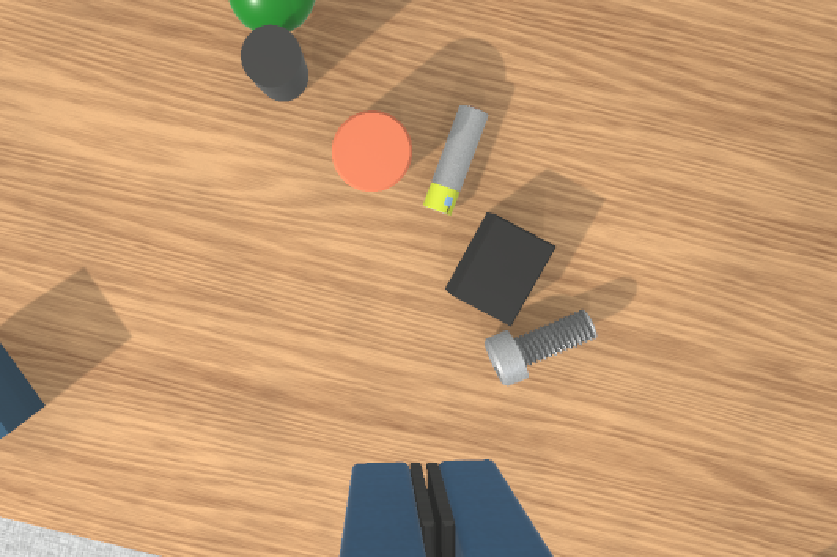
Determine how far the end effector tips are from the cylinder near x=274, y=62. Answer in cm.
around 22.2 cm
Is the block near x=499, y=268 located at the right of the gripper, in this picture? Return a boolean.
true
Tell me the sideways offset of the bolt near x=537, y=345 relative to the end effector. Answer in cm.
right: 7.8 cm
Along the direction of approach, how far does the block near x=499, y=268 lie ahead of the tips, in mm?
around 228 mm
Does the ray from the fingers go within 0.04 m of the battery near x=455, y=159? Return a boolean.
false
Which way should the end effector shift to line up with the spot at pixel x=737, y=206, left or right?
right
